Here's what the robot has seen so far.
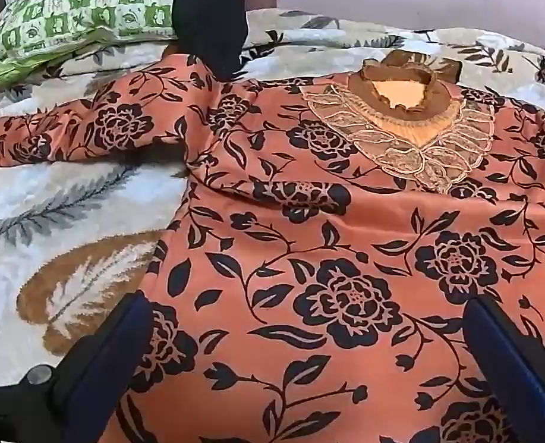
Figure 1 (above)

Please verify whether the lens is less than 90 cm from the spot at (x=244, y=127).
Yes.
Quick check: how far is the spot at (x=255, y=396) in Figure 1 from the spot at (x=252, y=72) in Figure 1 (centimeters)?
44.9 cm.
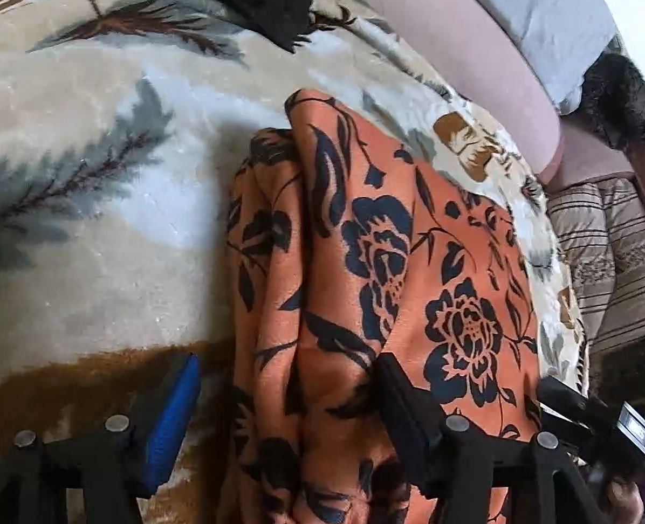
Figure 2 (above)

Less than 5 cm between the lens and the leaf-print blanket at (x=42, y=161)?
No.
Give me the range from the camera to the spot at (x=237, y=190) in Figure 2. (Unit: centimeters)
14.2 cm.
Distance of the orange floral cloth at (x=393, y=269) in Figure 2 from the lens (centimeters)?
12.4 cm.
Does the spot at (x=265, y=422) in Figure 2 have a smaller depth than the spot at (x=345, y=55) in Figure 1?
Yes.
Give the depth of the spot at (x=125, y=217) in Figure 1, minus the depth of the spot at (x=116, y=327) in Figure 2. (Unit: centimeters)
23.2 cm.
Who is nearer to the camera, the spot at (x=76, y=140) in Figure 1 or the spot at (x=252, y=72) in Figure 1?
The spot at (x=76, y=140) in Figure 1.
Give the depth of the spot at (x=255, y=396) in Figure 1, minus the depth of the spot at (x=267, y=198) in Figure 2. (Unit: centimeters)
8.7 cm.
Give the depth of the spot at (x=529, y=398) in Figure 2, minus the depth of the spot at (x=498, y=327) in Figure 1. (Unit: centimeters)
9.8 cm.
